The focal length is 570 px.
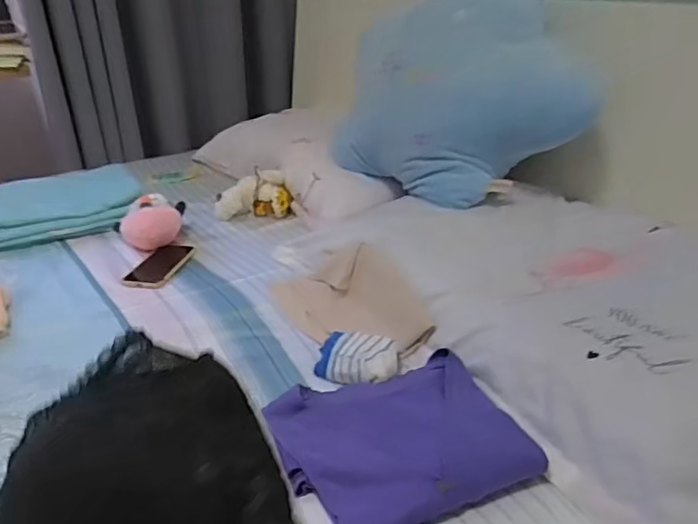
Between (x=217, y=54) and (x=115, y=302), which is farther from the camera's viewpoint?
(x=217, y=54)

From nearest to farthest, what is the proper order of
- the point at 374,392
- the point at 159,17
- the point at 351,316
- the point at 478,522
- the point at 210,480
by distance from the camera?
the point at 210,480
the point at 478,522
the point at 374,392
the point at 351,316
the point at 159,17

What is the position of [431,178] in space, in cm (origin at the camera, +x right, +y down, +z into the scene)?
(13.2, -13.3, 97.0)

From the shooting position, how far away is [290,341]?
80.2 centimetres

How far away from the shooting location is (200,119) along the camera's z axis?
167.9 cm

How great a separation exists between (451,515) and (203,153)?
1.167m

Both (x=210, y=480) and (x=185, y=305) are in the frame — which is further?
(x=185, y=305)

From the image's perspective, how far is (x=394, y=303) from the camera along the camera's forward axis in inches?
32.27

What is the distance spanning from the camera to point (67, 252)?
3.391 ft

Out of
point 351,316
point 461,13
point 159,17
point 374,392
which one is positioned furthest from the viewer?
point 159,17

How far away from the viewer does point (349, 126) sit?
1087mm

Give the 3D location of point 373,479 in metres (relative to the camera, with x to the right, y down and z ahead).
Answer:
(0.024, 0.213, 0.549)

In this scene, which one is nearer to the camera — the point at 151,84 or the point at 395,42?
the point at 395,42

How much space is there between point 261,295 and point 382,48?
1.599 ft

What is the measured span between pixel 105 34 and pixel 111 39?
0.059 ft

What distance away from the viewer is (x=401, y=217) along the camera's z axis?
100.3 centimetres

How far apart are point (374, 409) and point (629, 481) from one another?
248 millimetres

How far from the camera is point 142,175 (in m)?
1.367

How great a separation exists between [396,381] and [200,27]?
1.298 m

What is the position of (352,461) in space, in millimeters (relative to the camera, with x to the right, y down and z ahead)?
(3, 203, 569)

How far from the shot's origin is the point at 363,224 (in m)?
1.005

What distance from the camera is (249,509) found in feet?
0.717

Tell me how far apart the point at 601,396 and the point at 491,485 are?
15.0 centimetres
